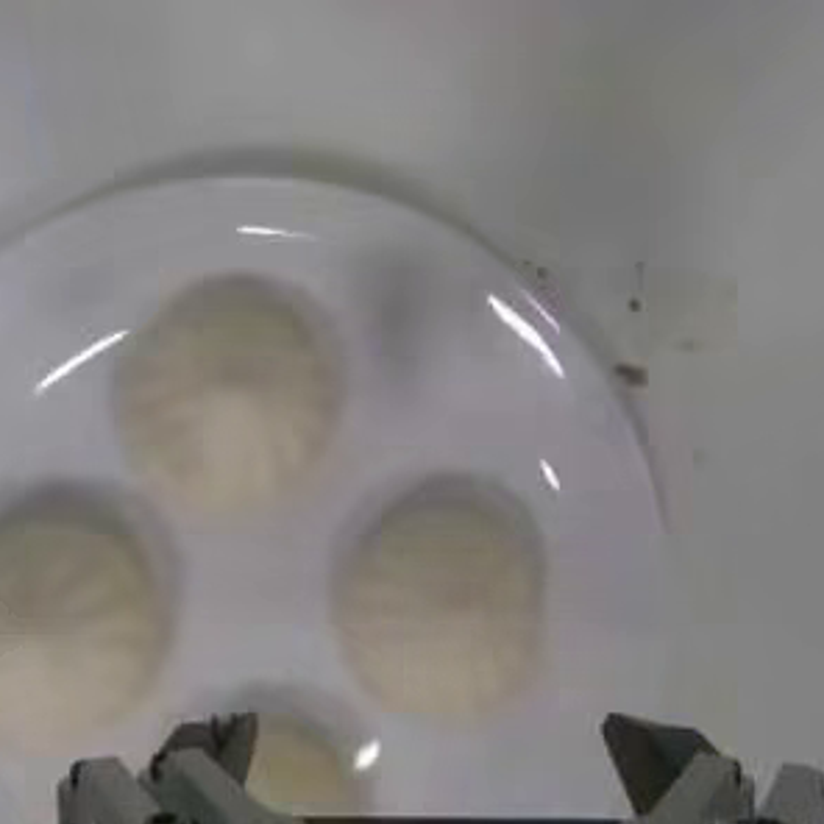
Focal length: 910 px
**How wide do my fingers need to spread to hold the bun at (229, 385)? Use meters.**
Looks like 0.089 m.

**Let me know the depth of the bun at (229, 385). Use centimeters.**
Somewhere near 34.9 cm.

